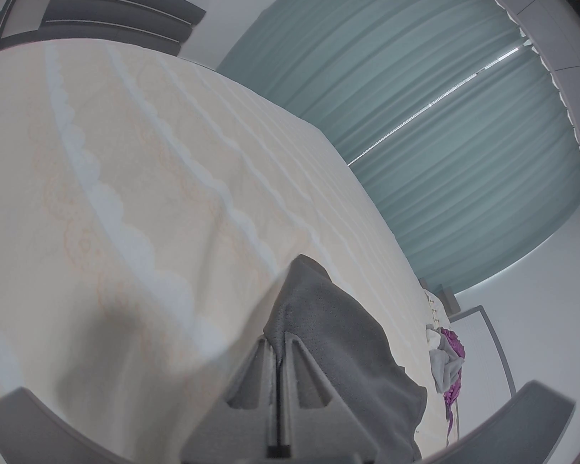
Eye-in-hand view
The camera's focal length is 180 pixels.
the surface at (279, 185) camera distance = 218 millimetres
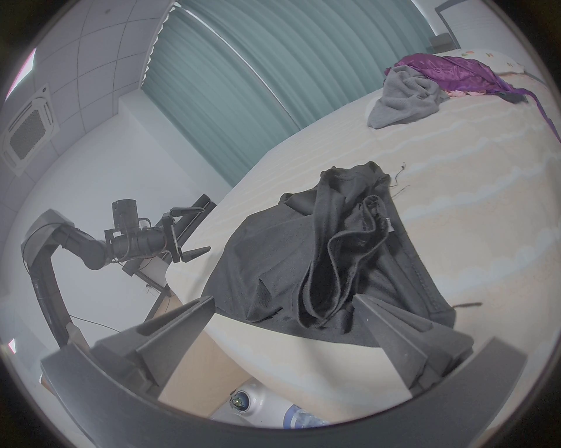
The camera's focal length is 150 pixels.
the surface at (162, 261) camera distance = 1923 millimetres
